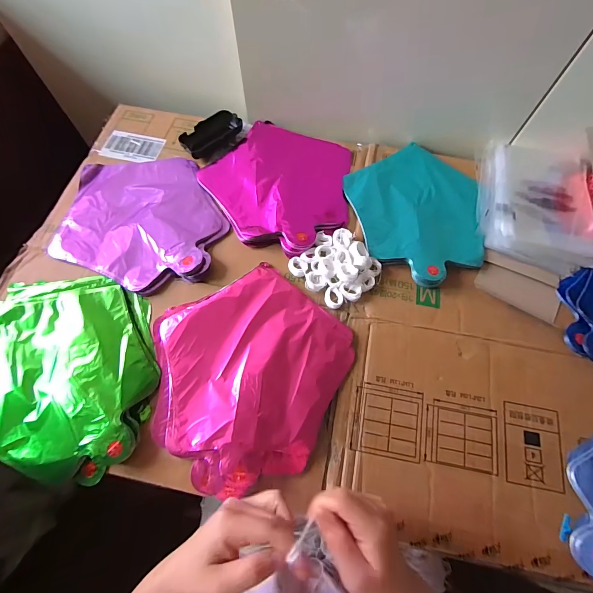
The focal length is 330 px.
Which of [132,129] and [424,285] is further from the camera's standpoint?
[132,129]

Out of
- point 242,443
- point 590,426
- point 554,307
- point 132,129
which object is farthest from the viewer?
point 132,129

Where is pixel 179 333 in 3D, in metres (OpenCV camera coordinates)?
(-0.154, 0.048, 0.435)

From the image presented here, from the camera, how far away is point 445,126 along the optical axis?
598 millimetres

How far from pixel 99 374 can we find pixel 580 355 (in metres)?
0.614

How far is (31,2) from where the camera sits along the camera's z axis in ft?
2.026

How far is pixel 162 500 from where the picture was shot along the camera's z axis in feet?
4.494

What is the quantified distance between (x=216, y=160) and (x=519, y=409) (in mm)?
581

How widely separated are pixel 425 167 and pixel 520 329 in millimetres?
301

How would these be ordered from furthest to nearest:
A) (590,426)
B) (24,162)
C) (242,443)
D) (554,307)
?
(24,162)
(554,307)
(590,426)
(242,443)

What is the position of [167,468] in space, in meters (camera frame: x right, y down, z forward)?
(-0.148, 0.196, 0.379)

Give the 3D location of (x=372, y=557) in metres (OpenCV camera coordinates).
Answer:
(0.061, 0.207, 0.263)

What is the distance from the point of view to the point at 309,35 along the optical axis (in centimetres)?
59.8

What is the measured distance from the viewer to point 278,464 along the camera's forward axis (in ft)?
1.216

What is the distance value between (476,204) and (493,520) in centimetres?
43.0

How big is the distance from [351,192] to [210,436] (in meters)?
0.407

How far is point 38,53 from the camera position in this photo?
2.204ft

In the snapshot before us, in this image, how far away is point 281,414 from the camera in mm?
390

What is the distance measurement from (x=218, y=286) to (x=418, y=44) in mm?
539

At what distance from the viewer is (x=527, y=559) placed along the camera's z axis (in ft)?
1.192

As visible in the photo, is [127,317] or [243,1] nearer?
[127,317]

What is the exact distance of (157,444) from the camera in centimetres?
38.9

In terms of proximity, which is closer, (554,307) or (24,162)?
(554,307)
